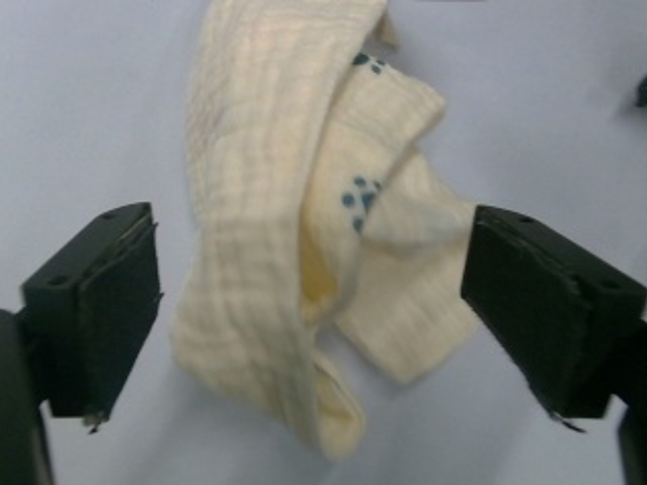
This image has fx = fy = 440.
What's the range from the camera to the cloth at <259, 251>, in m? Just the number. 0.113
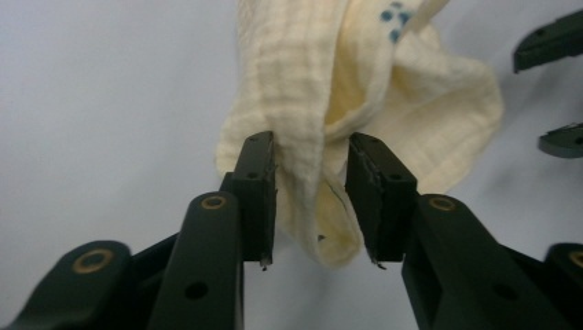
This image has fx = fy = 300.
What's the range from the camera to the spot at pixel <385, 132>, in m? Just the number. 0.130
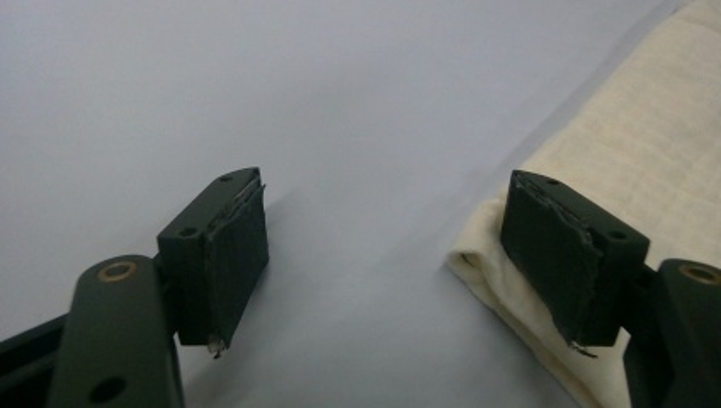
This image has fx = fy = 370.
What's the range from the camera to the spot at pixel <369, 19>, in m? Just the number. 0.150
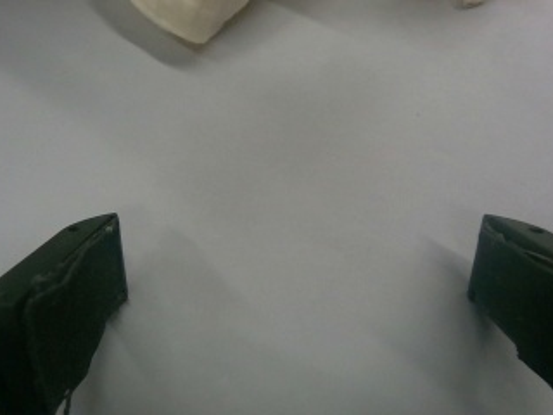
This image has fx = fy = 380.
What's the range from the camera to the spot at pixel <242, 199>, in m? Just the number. 0.110
